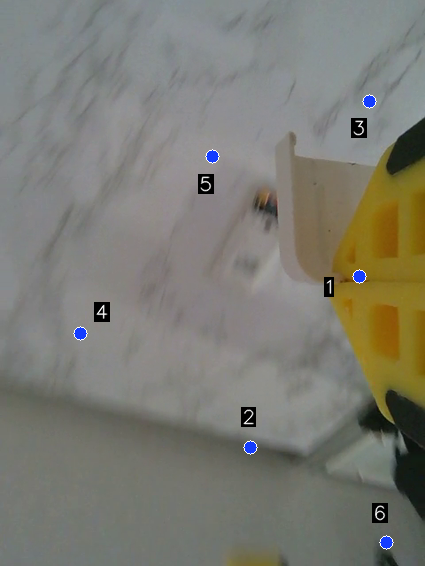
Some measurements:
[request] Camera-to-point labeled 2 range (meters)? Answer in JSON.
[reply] {"value_m": 0.712}
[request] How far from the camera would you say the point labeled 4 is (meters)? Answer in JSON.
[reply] {"value_m": 0.501}
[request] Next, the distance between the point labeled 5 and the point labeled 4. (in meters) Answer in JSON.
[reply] {"value_m": 0.328}
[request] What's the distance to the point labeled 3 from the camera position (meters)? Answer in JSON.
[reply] {"value_m": 0.271}
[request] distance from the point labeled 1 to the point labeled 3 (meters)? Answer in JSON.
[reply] {"value_m": 0.259}
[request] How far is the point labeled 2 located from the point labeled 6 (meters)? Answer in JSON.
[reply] {"value_m": 0.306}
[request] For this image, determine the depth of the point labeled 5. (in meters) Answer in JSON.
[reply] {"value_m": 0.313}
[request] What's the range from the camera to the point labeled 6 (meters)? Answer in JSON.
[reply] {"value_m": 0.661}
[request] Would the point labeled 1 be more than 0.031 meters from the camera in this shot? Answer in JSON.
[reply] {"value": true}
